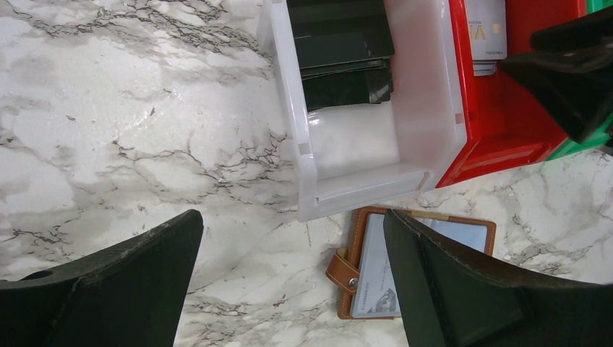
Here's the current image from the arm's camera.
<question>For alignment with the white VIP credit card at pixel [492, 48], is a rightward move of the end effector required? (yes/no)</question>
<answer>Yes.</answer>
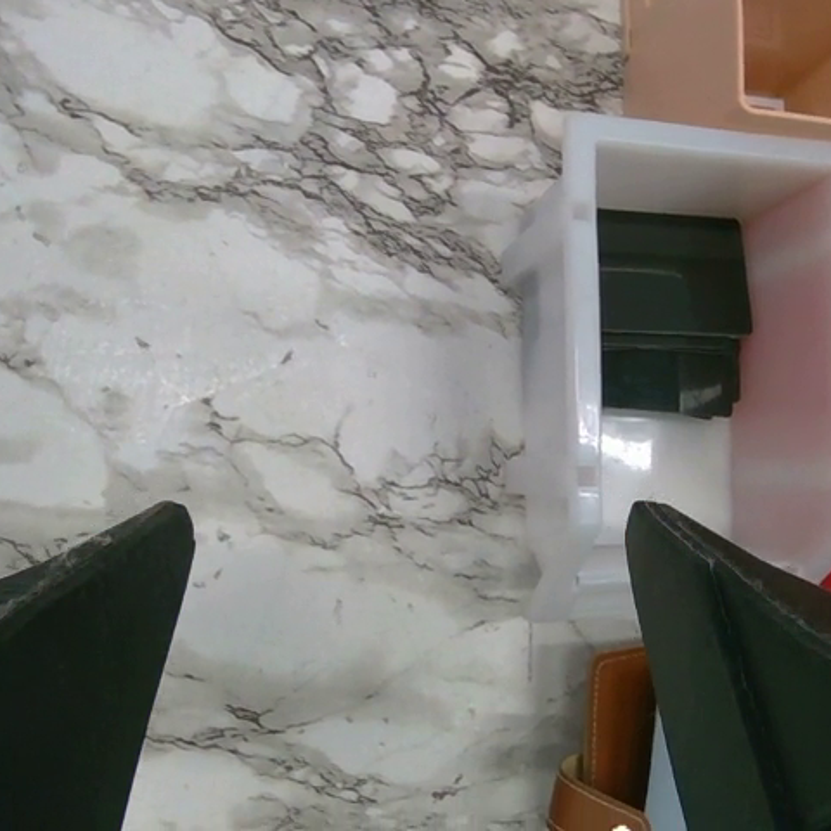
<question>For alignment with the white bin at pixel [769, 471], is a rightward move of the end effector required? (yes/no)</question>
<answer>Yes.</answer>
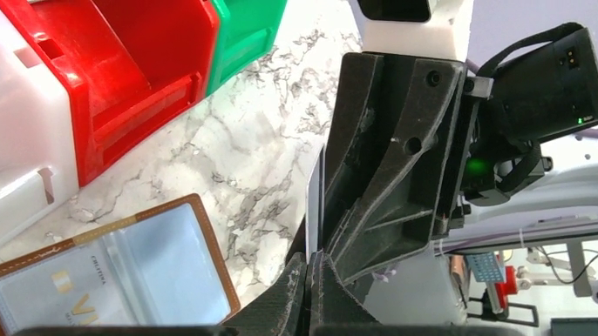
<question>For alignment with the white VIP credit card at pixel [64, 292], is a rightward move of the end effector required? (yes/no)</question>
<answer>No.</answer>
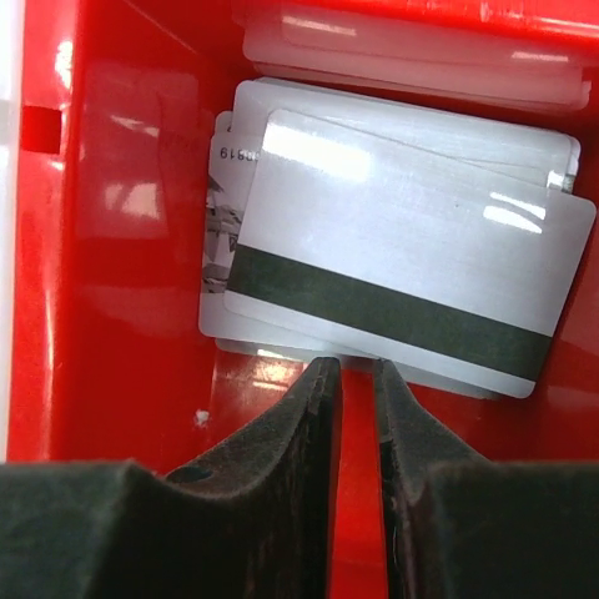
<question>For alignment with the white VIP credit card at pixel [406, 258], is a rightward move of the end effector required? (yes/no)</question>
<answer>Yes.</answer>
